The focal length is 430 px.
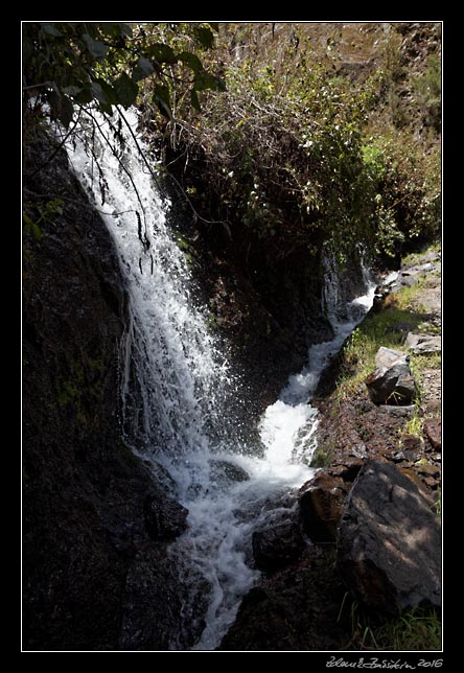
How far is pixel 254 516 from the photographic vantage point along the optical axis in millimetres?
4242

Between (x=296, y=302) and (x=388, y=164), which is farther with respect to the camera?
(x=388, y=164)

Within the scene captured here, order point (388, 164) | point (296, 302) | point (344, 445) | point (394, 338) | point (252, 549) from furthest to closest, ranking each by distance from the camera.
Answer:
point (388, 164)
point (296, 302)
point (394, 338)
point (344, 445)
point (252, 549)

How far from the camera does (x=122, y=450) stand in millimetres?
4160

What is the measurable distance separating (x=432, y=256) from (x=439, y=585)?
10.3 m

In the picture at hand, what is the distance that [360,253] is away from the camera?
840cm

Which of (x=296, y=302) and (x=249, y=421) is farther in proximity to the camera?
(x=296, y=302)

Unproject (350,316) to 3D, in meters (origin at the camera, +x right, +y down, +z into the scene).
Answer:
(2.73, -0.47, 9.93)

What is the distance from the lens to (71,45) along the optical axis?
9.29 feet

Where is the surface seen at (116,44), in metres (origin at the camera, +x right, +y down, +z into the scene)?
(-0.60, -1.52, 2.24)

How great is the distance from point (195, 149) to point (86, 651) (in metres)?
6.11

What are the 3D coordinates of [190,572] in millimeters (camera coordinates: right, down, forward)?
(-347, 1983, 3625)

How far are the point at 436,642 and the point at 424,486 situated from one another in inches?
60.2

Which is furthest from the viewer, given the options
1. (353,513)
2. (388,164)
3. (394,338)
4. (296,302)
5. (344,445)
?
(388,164)

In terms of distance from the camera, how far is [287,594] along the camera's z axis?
3236mm

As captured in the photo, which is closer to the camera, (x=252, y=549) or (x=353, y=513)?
(x=353, y=513)

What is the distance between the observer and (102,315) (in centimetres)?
429

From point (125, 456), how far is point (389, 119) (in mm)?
14472

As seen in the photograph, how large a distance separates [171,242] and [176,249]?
11 cm

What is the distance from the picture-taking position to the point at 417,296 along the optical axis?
8.38 meters

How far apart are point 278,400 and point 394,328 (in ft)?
7.41

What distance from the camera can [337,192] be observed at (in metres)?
6.48

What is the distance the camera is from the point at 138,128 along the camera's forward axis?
22.1ft
